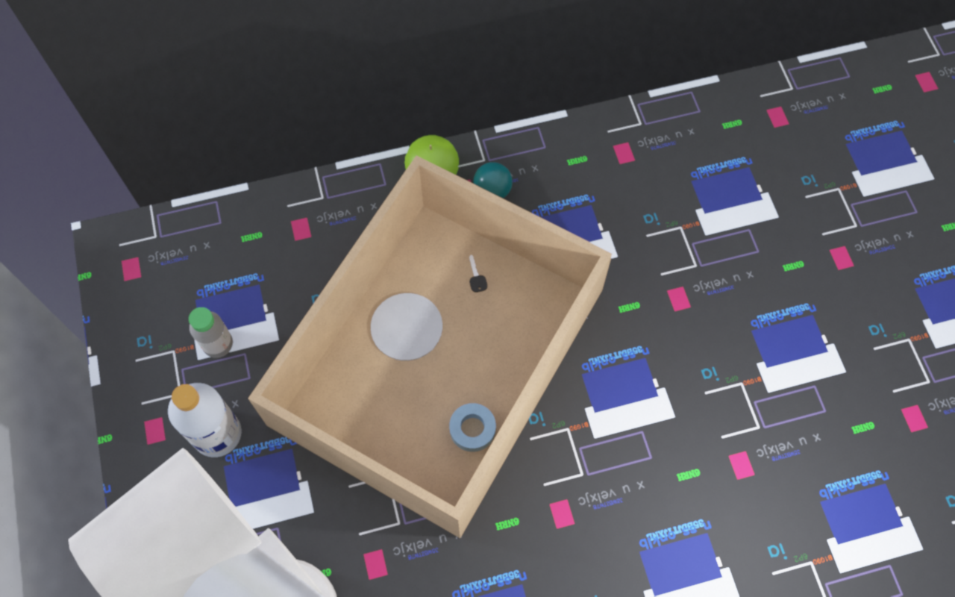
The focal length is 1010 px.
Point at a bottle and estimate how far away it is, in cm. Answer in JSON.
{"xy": [210, 332], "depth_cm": 132.7}
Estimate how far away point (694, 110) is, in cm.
155.1
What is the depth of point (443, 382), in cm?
137.5
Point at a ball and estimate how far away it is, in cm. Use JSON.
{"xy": [494, 179], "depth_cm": 144.1}
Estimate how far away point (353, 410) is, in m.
1.360
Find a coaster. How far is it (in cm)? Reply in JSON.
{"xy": [406, 327], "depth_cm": 140.3}
